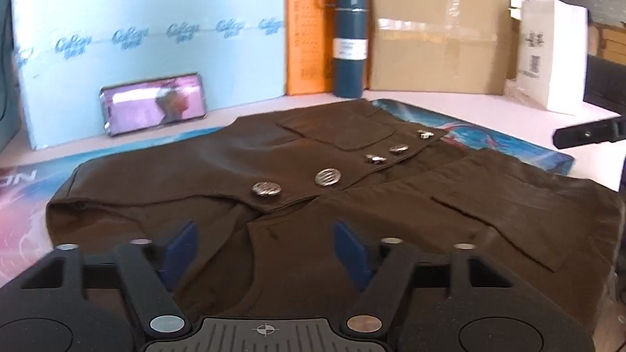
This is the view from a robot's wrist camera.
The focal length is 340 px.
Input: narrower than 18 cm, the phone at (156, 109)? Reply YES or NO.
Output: YES
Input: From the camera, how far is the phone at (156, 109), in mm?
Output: Looks like 490 mm.
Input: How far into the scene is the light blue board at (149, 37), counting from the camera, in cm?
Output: Roughly 47.4 cm.
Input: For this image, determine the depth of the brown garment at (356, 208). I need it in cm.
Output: Estimated at 24.7 cm.
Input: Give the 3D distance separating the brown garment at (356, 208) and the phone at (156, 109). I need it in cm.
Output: Somewhere around 35.5 cm.
